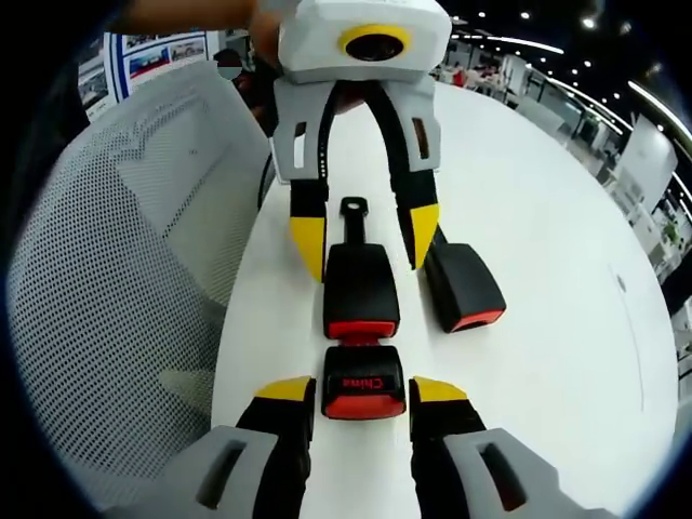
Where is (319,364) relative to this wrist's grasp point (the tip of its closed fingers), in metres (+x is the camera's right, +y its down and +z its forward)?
(-0.029, 0.009, 0.032)

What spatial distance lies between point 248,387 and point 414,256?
0.158 m

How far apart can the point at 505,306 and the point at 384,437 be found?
134mm

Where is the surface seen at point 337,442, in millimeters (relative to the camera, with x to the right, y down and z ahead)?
(-11, 120, 125)

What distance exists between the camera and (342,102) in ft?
0.428

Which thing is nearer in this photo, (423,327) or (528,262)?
(423,327)

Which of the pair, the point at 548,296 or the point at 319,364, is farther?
the point at 548,296

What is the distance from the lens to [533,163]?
1.359 ft

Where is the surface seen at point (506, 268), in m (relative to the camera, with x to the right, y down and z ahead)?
(0.170, 0.001, 0.215)

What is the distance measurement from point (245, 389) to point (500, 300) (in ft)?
0.682

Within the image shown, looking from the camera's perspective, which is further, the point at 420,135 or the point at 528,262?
the point at 528,262

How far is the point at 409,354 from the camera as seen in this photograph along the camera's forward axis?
0.164 m

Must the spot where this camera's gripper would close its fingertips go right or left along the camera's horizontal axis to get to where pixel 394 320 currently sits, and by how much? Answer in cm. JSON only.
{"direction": "right", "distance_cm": 2.3}

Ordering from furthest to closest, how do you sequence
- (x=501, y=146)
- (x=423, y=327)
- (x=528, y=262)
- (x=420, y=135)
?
(x=501, y=146) → (x=528, y=262) → (x=423, y=327) → (x=420, y=135)

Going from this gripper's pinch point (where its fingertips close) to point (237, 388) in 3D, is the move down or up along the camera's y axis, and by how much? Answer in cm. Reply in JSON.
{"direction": "down", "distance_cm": 2.9}

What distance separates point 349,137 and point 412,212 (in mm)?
297

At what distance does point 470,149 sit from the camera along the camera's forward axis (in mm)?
384

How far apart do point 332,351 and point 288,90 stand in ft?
0.532

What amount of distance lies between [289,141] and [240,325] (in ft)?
0.473

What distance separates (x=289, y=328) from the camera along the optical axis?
17.2 centimetres

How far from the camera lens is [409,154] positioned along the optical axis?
12.8cm

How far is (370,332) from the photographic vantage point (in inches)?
6.07

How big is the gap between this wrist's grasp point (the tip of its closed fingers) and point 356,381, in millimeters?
6

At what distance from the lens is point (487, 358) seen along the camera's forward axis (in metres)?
0.161

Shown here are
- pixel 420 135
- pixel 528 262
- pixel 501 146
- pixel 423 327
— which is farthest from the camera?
pixel 501 146

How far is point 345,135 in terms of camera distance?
1.209 ft

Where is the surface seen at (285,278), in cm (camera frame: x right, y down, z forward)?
(-6.0, 0.9, 19.8)
